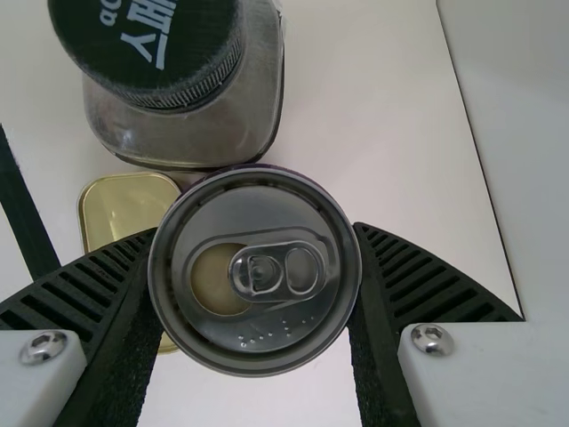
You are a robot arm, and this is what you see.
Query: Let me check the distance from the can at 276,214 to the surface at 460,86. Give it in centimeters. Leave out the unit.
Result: 22.5
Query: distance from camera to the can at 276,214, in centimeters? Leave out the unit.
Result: 9.0
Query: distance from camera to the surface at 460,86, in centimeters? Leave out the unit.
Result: 25.0
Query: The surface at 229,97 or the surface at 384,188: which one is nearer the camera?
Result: surface at 229,97
